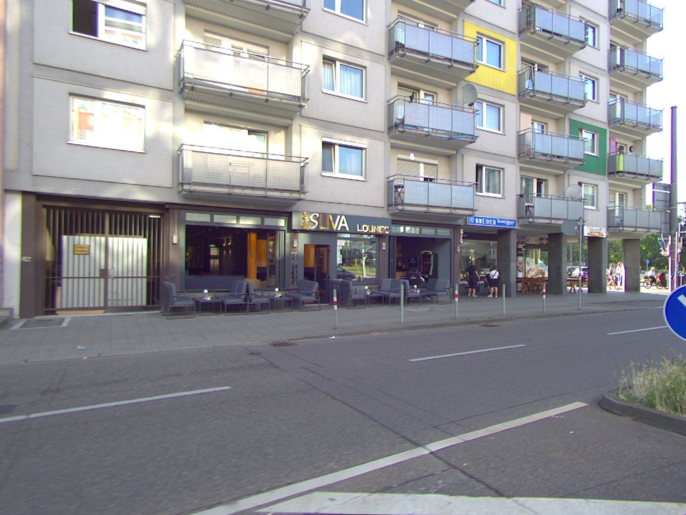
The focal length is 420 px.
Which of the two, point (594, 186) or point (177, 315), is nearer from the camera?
point (177, 315)

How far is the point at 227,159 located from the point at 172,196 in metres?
1.92

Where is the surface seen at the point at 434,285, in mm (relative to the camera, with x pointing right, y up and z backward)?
(3593, -1060, -16527)

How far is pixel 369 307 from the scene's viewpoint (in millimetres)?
13795

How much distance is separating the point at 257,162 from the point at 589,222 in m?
18.7

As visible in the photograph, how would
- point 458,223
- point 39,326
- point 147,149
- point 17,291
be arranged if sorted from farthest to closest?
1. point 458,223
2. point 147,149
3. point 17,291
4. point 39,326

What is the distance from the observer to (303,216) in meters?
14.5

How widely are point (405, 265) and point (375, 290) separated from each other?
571 centimetres

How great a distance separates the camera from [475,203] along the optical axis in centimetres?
1847

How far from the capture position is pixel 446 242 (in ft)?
60.1

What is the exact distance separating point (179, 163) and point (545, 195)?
699 inches

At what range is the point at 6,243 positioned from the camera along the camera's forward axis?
10800mm

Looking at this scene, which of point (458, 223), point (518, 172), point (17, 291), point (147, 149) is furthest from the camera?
point (518, 172)

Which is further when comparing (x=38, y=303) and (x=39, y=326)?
(x=38, y=303)

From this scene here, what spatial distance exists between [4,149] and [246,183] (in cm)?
594

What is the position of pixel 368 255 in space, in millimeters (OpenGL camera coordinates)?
(993, 72, -16534)

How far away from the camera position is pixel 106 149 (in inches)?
461

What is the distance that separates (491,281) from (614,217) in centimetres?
1094

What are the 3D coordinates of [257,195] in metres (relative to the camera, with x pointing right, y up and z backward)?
(-2.69, 1.86, -13.31)

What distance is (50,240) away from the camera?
14.2m

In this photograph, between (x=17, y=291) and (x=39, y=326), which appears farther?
(x=17, y=291)

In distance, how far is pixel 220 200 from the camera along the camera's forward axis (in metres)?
13.2

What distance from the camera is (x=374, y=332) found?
9954 mm
